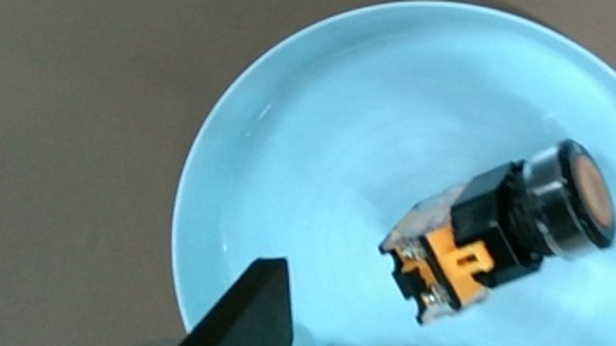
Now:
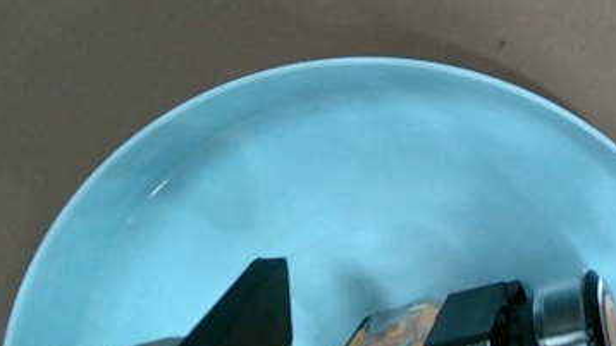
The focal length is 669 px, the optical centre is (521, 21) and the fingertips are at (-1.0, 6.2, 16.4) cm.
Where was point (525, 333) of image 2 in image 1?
[521, 189]
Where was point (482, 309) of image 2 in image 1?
[493, 179]
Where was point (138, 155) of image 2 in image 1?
[246, 89]
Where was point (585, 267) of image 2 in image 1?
[566, 138]
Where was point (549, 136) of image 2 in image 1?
[532, 47]
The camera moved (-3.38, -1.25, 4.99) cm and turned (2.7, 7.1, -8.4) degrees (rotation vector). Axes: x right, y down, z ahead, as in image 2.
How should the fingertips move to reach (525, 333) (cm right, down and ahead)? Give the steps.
In image 1: (521, 189)
Lens distortion: small
With the camera's turn undone = (521, 189) rotated by (-2.7, -7.1, 8.4) degrees = (410, 217)
Parallax in y = 217 - 333 = -116 px
Pixels from centre = 217 - 21 = 196 px
Depth = (focal length * move down - pixels from centre * move ahead) / parallax = (669 * (-1.25) - 196 * 4.99) / (-116) = (-836.25 - 978.04) / (-116) = -1814.29 / (-116) = 15.6 cm
Right of the camera = (x - centre x) * depth / focal length = (525 - 521) * 15.6 / 669 = 0.1 cm
Down from the camera = (y - centre y) * depth / focal length = (333 - 21) * 15.6 / 669 = 7.3 cm
From the fingertips = (right, down, depth) - fingertips = (0.1, 7.3, 15.6) - (-1.0, 6.2, 16.4) = (1.1, 1.1, -0.8) cm
Between the fingers? maybe
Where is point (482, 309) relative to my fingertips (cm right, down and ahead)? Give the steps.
In image 1: (493, 179)
Lens distortion: small
With the camera's turn undone = (493, 179) rotated by (-2.7, -7.1, 8.4) degrees = (383, 203)
Parallax in y = 203 - 309 = -106 px
Pixels from centre = 203 - 21 = 182 px
Depth = (focal length * move down - pixels from centre * move ahead) / parallax = (669 * (-1.25) - 182 * 4.99) / (-106) = (-836.25 - 908.18) / (-106) = -1744.43 / (-106) = 16.5 cm
Right of the camera = (x - centre x) * depth / focal length = (482 - 521) * 16.5 / 669 = -1.0 cm
Down from the camera = (y - centre y) * depth / focal length = (309 - 21) * 16.5 / 669 = 7.1 cm
From the fingertips = (right, down, depth) - fingertips = (-1.0, 7.1, 16.5) - (-1.0, 6.2, 16.4) = (0.0, 0.9, 0.1) cm
Between the fingers? yes
